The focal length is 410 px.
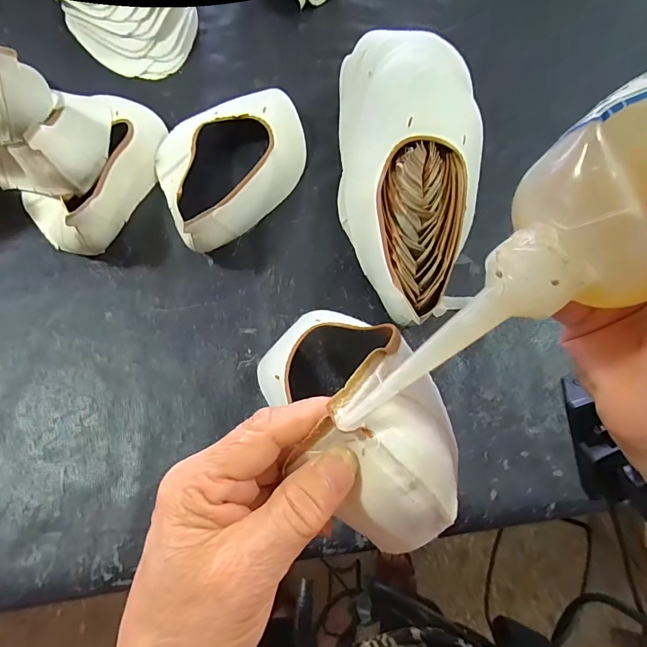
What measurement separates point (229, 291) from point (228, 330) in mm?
43

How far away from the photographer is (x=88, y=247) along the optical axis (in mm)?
392

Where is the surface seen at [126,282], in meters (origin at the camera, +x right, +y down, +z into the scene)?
(-0.199, -0.041, 0.416)

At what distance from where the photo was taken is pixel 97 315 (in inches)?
15.78

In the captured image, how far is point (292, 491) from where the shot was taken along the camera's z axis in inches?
5.65

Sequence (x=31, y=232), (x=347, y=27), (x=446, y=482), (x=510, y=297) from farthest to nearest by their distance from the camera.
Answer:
(x=347, y=27)
(x=31, y=232)
(x=446, y=482)
(x=510, y=297)

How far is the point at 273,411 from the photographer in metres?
0.150

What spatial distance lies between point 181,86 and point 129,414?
41.9 cm

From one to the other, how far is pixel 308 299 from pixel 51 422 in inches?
10.04

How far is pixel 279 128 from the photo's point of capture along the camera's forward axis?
0.451 meters

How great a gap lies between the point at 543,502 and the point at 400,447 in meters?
0.263

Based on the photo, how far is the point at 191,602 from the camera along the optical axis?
127mm

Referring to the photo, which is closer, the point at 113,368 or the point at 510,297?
the point at 510,297

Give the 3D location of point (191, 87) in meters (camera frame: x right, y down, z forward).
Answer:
(-0.170, -0.304, 0.527)

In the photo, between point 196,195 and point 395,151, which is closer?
point 395,151

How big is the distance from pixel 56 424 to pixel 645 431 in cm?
41.4

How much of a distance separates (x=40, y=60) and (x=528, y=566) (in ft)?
4.004

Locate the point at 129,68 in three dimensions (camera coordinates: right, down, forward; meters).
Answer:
(-0.250, -0.329, 0.528)

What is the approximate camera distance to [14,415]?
1.183ft

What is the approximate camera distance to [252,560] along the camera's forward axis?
0.132 meters

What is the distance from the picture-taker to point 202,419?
366 mm

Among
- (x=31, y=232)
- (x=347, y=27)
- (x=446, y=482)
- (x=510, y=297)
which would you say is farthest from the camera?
(x=347, y=27)

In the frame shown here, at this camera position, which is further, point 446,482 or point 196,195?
point 196,195
